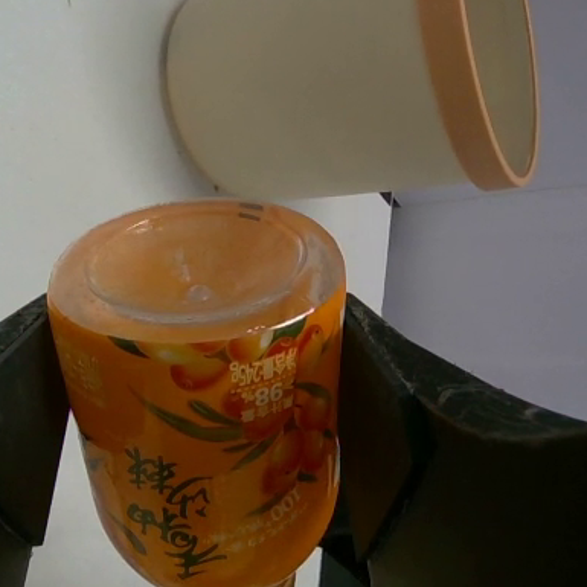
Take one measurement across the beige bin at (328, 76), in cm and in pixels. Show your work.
True size ≈ 32.3 cm
Edges: (166, 41), (531, 24)
Size in pixels = √((531 - 166)² + (41 - 24)²) = 365 px
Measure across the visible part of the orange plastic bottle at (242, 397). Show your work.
True size ≈ 5.4 cm
Edges: (69, 397), (337, 397)
Size in pixels = 337 - 69 = 268 px
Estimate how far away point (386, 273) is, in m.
0.921
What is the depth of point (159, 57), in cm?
50.4
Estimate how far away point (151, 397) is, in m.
0.104
